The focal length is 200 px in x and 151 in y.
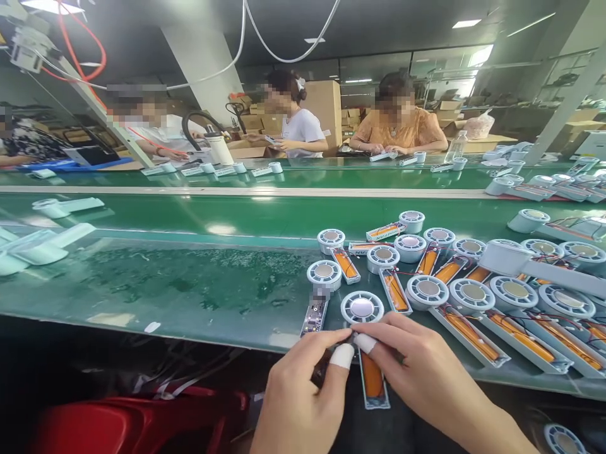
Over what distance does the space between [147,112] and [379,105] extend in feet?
5.781

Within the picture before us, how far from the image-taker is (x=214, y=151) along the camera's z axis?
50.92 inches

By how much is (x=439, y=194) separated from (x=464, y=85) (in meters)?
10.057

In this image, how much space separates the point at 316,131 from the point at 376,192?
0.782 meters

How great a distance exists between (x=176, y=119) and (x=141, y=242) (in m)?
1.829

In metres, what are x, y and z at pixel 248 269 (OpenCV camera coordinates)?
(-0.114, 0.121, 0.455)

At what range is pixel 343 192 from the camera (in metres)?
1.109

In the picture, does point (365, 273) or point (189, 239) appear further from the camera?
point (189, 239)

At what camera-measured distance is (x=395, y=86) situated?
814mm

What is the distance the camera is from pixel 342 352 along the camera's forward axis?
0.195m

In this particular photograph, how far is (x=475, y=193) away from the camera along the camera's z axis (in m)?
0.628

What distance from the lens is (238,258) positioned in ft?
1.610

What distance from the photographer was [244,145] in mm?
2062

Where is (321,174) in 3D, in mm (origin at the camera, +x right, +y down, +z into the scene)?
(155, -572, 1647)

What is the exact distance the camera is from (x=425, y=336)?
0.175 m

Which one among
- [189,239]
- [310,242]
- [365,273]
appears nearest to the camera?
[365,273]

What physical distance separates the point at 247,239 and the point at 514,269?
55.3 centimetres

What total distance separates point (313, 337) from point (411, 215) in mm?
403

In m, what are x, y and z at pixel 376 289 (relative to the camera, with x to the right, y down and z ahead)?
(0.136, 0.153, 0.353)

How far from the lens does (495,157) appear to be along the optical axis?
82.8cm

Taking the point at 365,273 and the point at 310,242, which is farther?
the point at 310,242

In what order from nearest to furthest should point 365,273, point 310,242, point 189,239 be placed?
point 365,273 < point 310,242 < point 189,239
